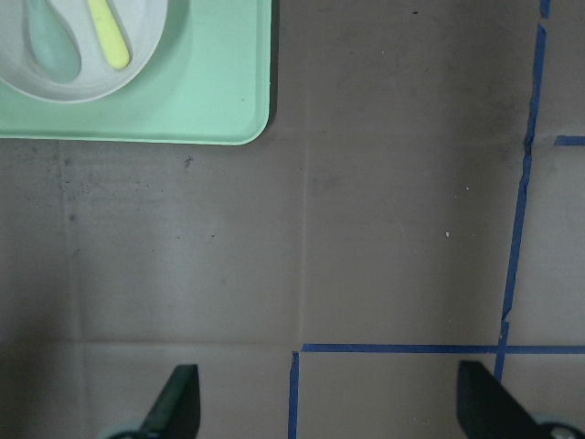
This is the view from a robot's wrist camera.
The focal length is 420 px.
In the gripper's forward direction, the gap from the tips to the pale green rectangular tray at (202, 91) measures 27.7cm.
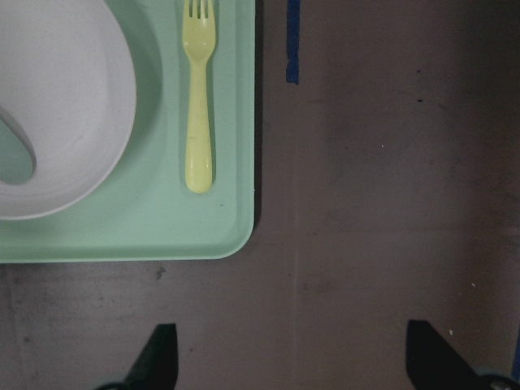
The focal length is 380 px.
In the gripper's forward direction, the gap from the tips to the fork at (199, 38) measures 15.3cm.
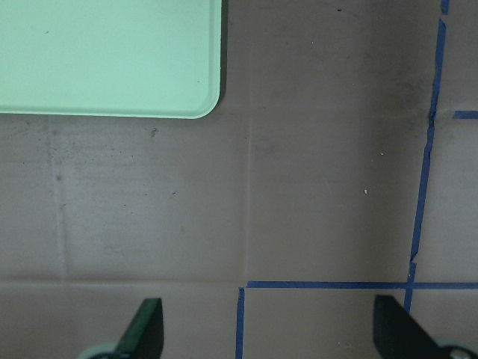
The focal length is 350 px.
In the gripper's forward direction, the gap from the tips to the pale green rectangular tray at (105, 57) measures 27.1cm.
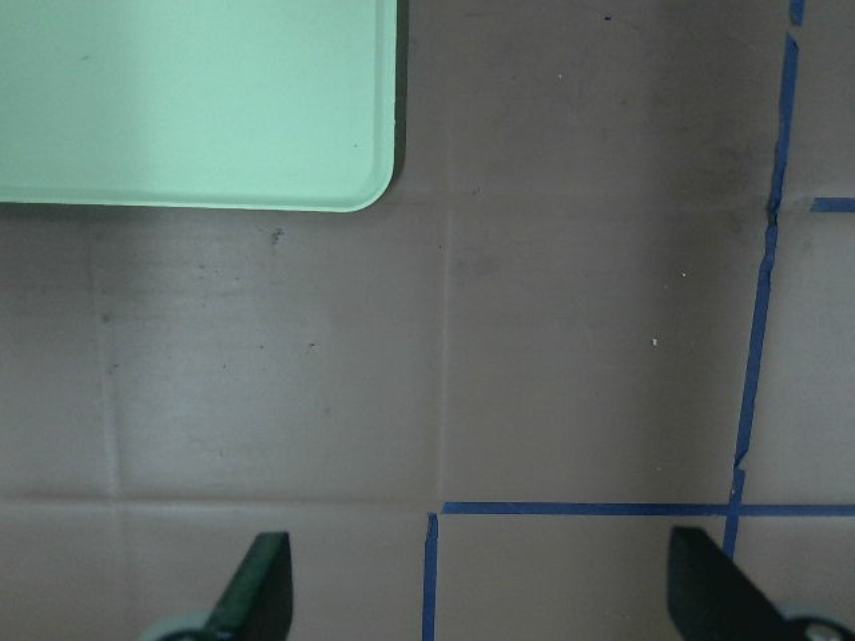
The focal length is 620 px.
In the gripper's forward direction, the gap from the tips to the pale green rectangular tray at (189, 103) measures 27.2cm.
